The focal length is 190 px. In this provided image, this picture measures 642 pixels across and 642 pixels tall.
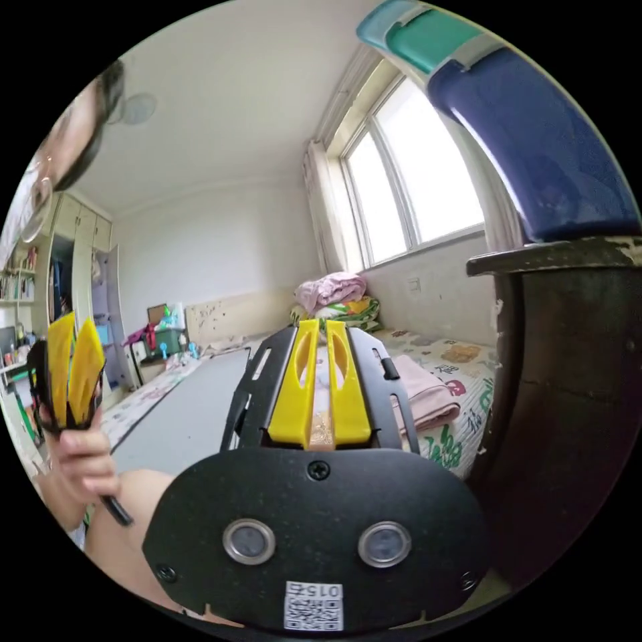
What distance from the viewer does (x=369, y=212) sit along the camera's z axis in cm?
173.2

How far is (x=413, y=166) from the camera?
3.476 feet

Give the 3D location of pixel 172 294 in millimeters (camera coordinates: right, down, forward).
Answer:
(-2151, -479, 2226)

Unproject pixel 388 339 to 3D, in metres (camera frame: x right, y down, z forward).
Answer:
(0.451, 0.077, 1.263)

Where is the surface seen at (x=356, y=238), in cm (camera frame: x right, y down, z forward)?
(34.1, -92.1, 183.1)

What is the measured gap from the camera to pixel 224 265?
235.5 centimetres

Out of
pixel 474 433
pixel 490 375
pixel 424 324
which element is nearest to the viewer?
pixel 474 433

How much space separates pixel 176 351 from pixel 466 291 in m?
2.911

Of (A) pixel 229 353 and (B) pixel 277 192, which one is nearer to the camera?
(A) pixel 229 353

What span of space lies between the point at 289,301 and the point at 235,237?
47.78 inches

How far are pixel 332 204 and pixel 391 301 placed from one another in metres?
1.195

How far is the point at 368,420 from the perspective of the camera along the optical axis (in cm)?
6.4

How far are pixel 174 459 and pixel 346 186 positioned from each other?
247.6 cm

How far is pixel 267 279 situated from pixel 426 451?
8.260 feet

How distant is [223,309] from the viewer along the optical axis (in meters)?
2.377

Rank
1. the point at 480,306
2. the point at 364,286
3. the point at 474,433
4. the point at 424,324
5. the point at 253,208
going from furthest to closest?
1. the point at 253,208
2. the point at 364,286
3. the point at 424,324
4. the point at 480,306
5. the point at 474,433

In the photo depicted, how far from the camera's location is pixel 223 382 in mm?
873

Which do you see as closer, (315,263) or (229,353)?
(229,353)

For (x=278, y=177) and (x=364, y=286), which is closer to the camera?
(x=364, y=286)

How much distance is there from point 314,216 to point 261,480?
2.567 m

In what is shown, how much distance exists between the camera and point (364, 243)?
1.826m

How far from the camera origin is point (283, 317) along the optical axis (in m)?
2.514

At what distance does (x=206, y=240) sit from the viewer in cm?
227.8
